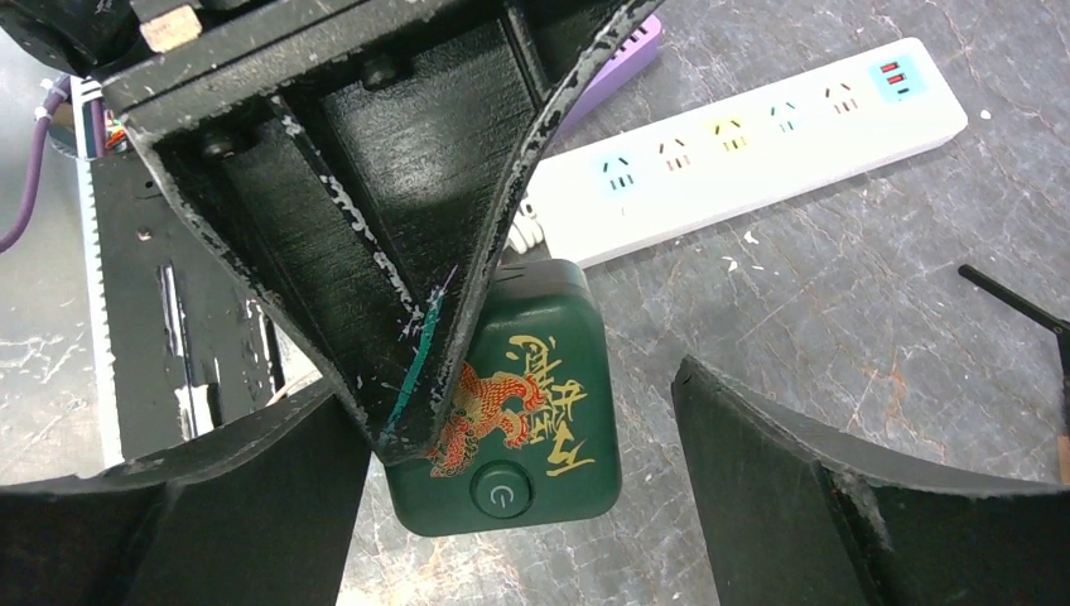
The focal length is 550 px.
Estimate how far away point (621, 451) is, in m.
0.363
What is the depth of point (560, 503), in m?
0.131
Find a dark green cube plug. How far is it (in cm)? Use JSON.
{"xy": [517, 467], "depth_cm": 12.8}
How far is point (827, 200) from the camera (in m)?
0.395
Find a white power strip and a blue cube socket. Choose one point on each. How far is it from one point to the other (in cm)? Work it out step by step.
White power strip: pixel (863, 112), depth ≈ 37.7 cm
Blue cube socket: pixel (897, 76), depth ≈ 38.0 cm
Gap in the image plane ≈ 3.8 cm
Depth gap = 38.0 - 37.7 = 0.3 cm
Total distance = √(gap in the image plane² + depth gap²) = √(3.8² + 0.3²) = 3.8 cm
